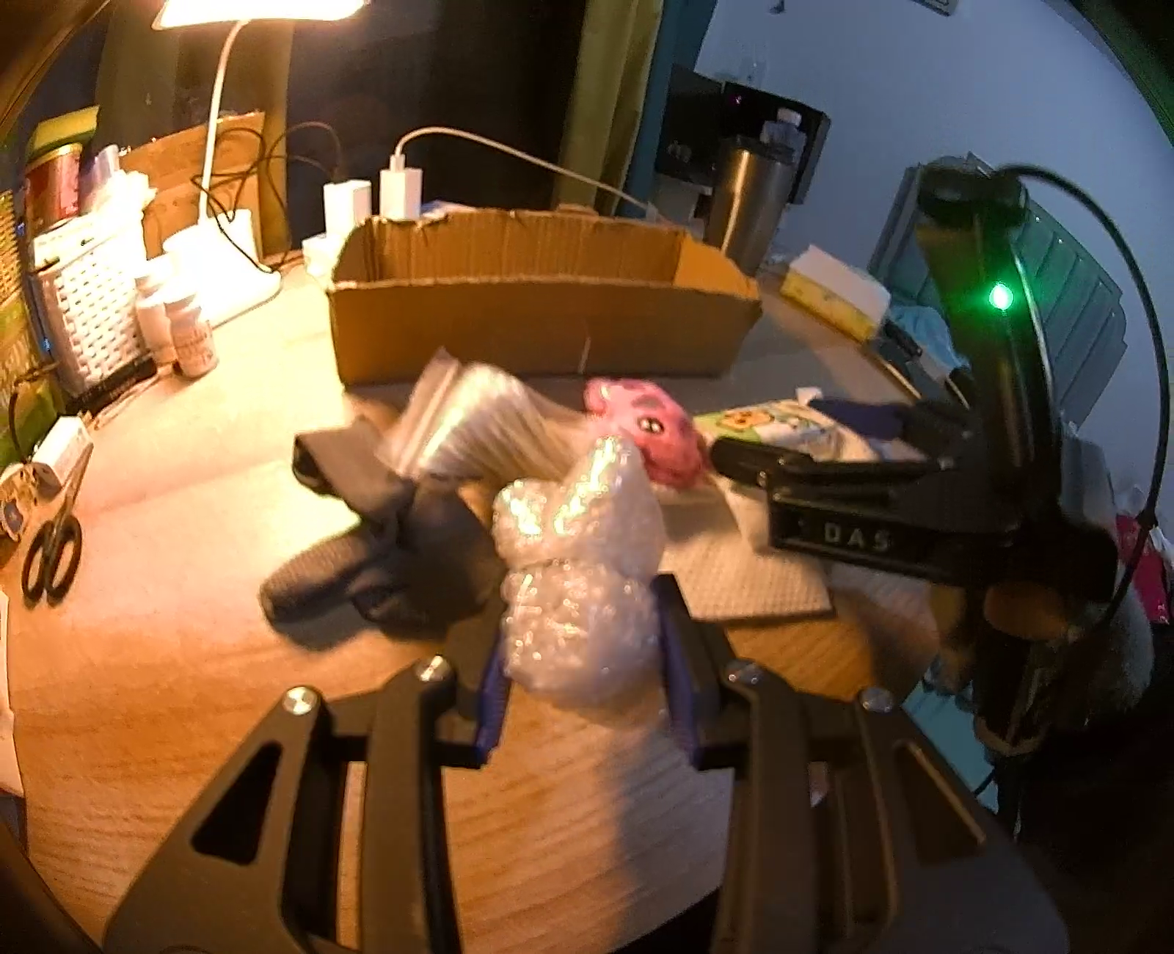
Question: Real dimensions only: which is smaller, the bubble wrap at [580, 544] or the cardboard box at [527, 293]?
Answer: The bubble wrap.

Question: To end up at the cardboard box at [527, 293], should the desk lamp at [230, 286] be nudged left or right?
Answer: Right.

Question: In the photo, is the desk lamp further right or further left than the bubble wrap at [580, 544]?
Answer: Left.

